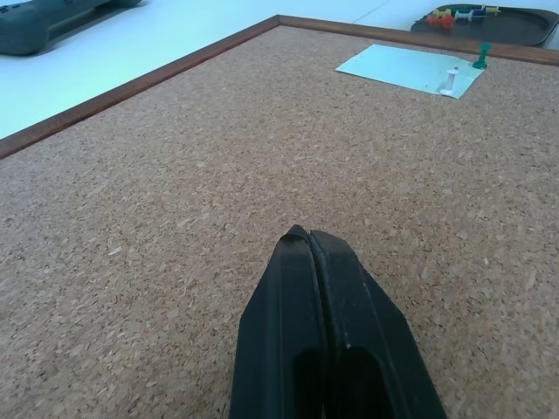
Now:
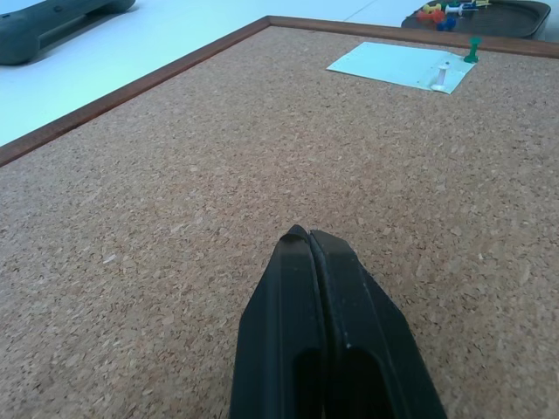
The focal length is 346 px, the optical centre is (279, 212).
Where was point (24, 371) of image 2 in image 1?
[29, 359]
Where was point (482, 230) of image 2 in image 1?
[488, 234]
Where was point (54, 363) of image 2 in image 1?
[58, 352]
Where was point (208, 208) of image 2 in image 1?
[214, 203]
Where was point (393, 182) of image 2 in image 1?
[400, 185]
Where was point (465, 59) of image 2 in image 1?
[474, 65]
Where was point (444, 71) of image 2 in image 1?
[453, 76]
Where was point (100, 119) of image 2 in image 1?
[107, 112]
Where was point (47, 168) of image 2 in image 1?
[54, 159]
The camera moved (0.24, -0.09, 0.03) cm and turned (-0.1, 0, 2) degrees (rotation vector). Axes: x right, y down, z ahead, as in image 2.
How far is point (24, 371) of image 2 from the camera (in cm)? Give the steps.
In image 1: (29, 359)
Lens distortion: small
Corrected for the turn = (29, 359) rotated by (0.1, 0, -2) degrees = (34, 367)
Shift in x = 34 - 24 = 10 px
Pixels from centre = 34 - 279 = -245 px
Depth = (focal length × move right - pixels from centre × move ahead) / shift = (346 × 0.24 - (-245) × 0.03) / 10 = (83.04 - (-7.35)) / 10 = 90.39 / 10 = 9.0 cm
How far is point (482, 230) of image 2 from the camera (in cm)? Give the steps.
In image 1: (488, 234)
Lens distortion: small
Corrected for the turn = (488, 234) rotated by (0.1, 0, -2) degrees = (489, 226)
Shift in x = 489 - 482 = 7 px, too small to triangulate
Depth ≈ 11.1 cm
